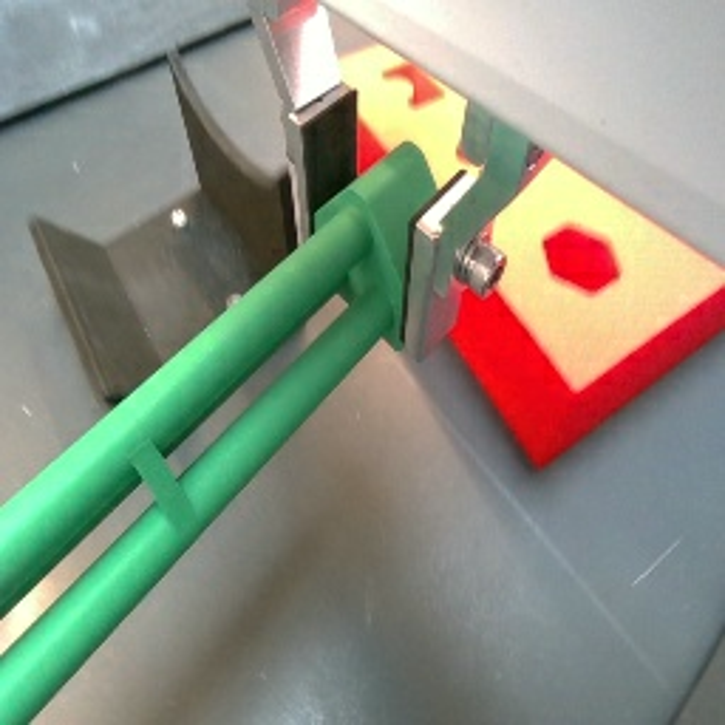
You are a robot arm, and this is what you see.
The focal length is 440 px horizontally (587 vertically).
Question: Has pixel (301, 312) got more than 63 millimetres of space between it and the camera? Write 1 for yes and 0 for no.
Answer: 1

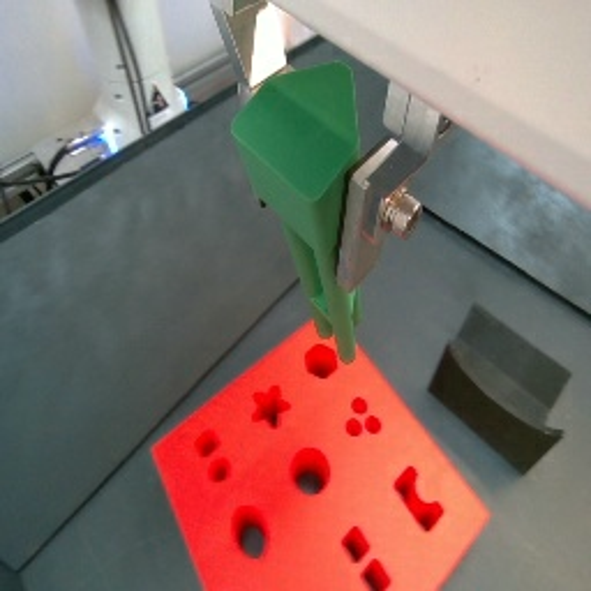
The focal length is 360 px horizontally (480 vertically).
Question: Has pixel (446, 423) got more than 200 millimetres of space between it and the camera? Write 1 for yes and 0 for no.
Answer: 1

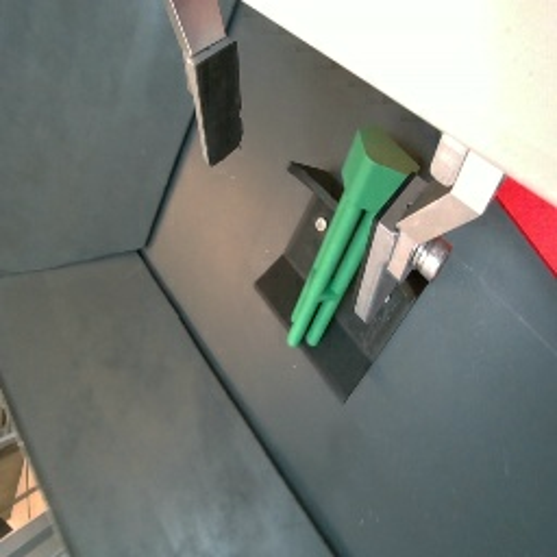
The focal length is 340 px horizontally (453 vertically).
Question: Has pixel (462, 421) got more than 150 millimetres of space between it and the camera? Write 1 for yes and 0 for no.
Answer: 1

